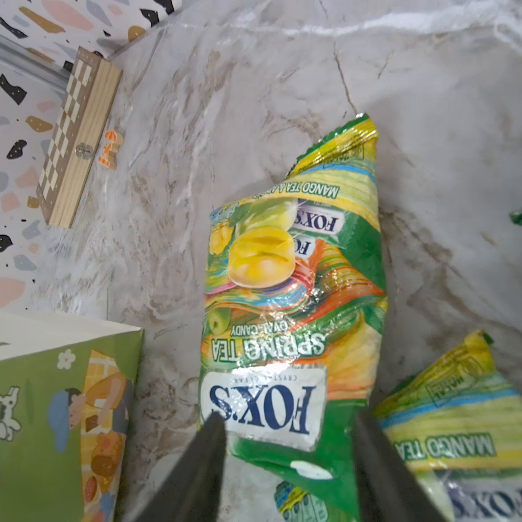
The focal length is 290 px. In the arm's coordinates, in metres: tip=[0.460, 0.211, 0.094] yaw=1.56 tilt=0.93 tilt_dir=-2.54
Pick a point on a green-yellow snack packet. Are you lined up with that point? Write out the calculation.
Green-yellow snack packet: at (293, 289)
Going straight down, the gripper lands at: (335, 406)
Gap right in the image ≈ -0.024 m
Gap up in the image ≈ 0.049 m
Image right, in the arm's axes = (cos(yaw), sin(yaw)) = (cos(1.56), sin(1.56)) = (0.011, 1.000)
Image up, in the arm's axes = (-sin(yaw), cos(yaw)) = (-1.000, 0.011)
Move = gap right * image right + gap up * image up = -0.024 * (0.011, 1.000) + 0.049 * (-1.000, 0.011) = (-0.049, -0.023) m
Goal = tip + move = (0.460, 0.211) + (-0.049, -0.023) = (0.411, 0.188) m
Length of the move = sqrt((-0.049)^2 + (-0.023)^2) = 0.054 m
Lined up (within 0.02 m)? 0.054 >= 0.02, so no
